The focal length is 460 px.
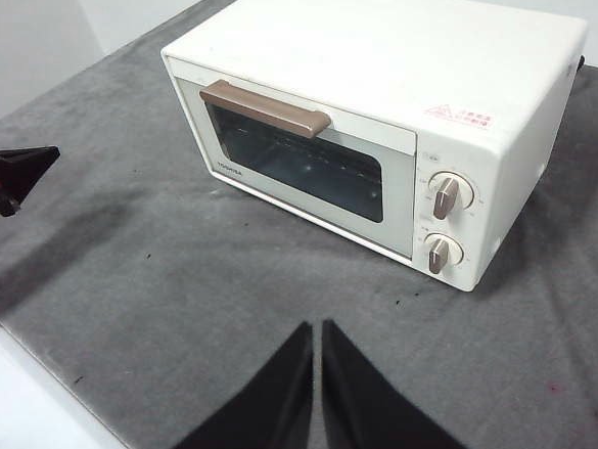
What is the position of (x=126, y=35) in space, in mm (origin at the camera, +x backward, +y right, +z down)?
(-1402, -514, -564)

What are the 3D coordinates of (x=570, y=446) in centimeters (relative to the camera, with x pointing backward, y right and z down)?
(-36.6, 22.0, 18.0)

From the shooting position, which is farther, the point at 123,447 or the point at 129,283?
the point at 129,283

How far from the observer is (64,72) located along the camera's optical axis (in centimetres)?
148.9

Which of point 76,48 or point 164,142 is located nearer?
point 164,142

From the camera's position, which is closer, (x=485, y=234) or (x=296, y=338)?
(x=296, y=338)

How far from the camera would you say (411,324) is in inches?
18.02

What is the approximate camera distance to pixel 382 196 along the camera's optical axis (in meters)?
0.43

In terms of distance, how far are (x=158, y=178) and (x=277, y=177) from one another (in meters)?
0.22

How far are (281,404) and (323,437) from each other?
35.6 centimetres

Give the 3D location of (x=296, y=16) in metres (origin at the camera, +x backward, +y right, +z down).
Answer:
(-0.493, -0.002, -0.221)

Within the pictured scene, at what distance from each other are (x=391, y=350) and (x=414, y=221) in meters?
0.13

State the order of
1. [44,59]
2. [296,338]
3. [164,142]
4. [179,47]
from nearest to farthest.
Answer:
[296,338], [179,47], [164,142], [44,59]

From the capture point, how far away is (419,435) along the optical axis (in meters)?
0.07

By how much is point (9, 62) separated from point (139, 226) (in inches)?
43.03

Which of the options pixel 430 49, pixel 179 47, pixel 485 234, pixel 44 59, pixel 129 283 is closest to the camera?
pixel 485 234

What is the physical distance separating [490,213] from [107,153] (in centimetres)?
58.0

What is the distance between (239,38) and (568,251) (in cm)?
41.3

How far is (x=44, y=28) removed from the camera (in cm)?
139.0

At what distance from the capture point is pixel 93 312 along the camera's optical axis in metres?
0.53

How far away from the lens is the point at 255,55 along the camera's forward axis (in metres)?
0.45

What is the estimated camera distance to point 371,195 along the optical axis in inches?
17.40

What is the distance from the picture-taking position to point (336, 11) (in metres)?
0.49
